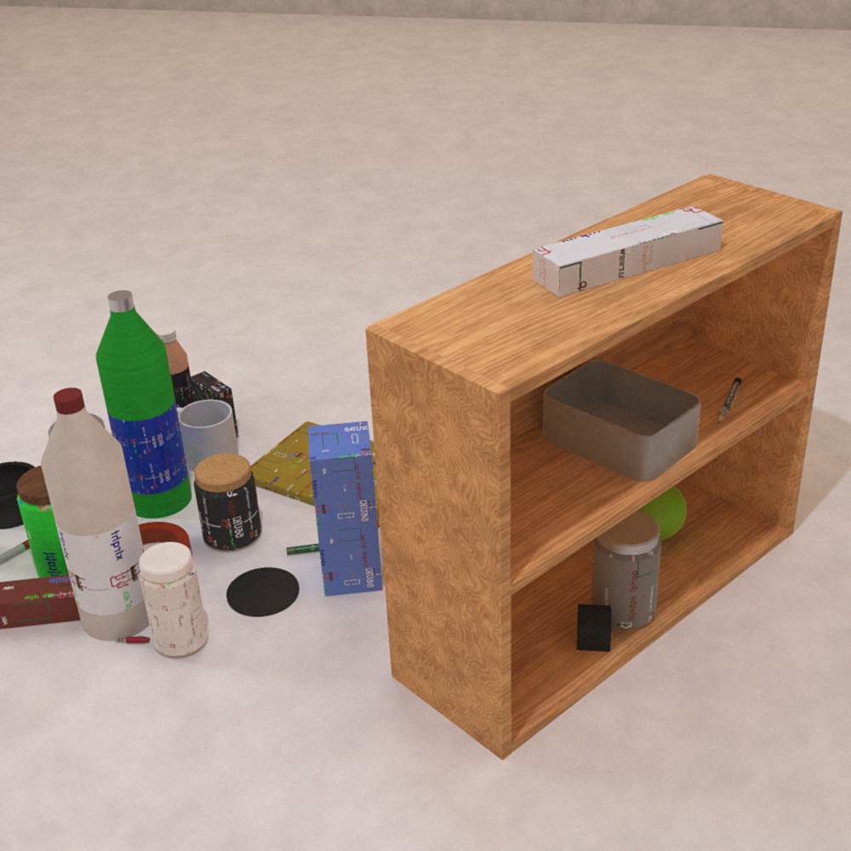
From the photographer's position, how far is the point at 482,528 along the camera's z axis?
108.8cm

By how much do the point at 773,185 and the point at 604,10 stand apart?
1.43 m

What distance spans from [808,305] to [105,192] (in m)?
1.77

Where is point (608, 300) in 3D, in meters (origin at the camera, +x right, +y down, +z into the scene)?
(0.173, -0.118, 1.132)

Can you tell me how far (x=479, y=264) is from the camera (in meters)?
2.25

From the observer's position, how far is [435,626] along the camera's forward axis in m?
1.22

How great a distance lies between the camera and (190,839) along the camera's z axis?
3.799 ft

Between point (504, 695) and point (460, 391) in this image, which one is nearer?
point (460, 391)

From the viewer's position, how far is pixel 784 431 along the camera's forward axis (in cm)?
145.1

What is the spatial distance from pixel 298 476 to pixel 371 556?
0.27 m

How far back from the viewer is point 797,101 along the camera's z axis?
299.5 cm

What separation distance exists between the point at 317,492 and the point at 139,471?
318mm

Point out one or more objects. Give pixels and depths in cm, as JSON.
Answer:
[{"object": "bottle", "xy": [94, 520], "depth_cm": 131.2}, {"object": "jar", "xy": [173, 599], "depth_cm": 132.6}]

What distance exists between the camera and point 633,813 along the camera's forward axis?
3.816 ft

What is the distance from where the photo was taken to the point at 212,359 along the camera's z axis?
6.489 feet

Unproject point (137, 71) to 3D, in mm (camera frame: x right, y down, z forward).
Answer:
(-838, -1029, 3474)

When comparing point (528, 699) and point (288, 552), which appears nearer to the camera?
point (528, 699)

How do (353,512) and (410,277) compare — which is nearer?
(353,512)
